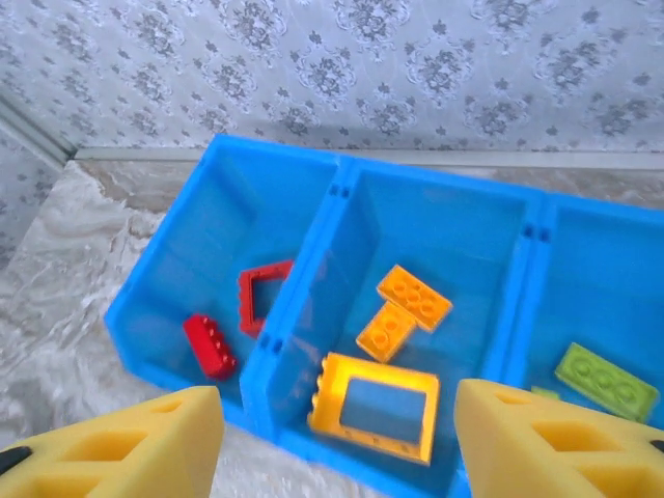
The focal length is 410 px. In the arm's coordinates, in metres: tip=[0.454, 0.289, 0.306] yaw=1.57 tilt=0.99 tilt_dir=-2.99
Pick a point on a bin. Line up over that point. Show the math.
Bin: pixel (272, 147)
Where the gripper would land: (417, 457)
Error right in the picture ≈ -0.096 m
Error up in the picture ≈ 0.254 m
Picture right, in the arm's axes = (cos(yaw), sin(yaw)) = (cos(1.57), sin(1.57)) = (0.001, 1.000)
Picture up, in the arm's axes = (-sin(yaw), cos(yaw)) = (-1.000, 0.001)
Move = error right × picture right + error up × picture up = -0.096 × (0.001, 1.000) + 0.254 × (-1.000, 0.001) = (-0.254, -0.096) m
Goal = tip + move = (0.454, 0.289) + (-0.254, -0.096) = (0.200, 0.193) m
Length of the move = √((-0.254)² + (-0.096)²) = 0.272 m
Lined up to begin with (within 0.02 m)? 0.272 ≥ 0.02, so no
